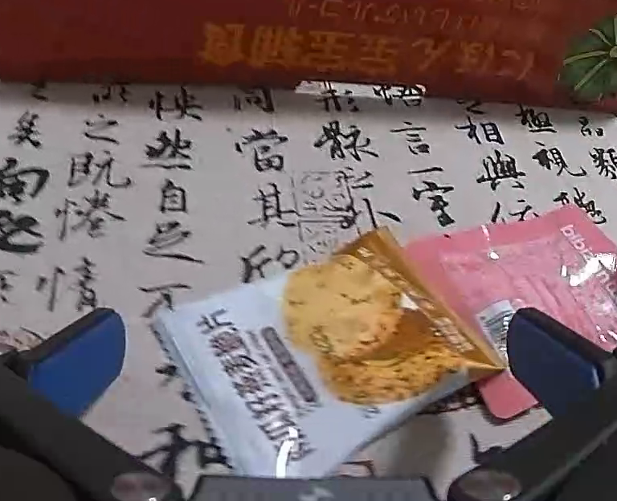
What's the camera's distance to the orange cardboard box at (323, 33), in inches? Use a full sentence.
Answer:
From the viewpoint of this photo, the orange cardboard box at (323, 33) is 9.0 inches away.
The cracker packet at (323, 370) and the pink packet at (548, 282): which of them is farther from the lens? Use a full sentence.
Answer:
Depth comparison of the cracker packet at (323, 370) and the pink packet at (548, 282): the farther is the pink packet.
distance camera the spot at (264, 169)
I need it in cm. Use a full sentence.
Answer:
From where the picture was taken, the spot at (264, 169) is about 21.9 centimeters away.
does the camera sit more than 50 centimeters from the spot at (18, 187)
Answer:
No
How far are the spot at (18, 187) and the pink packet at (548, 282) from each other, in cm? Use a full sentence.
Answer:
A straight line from the spot at (18, 187) to the pink packet at (548, 282) would be 19.1 centimeters long.
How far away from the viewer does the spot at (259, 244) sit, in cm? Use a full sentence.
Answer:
The depth of the spot at (259, 244) is 19.7 centimeters.
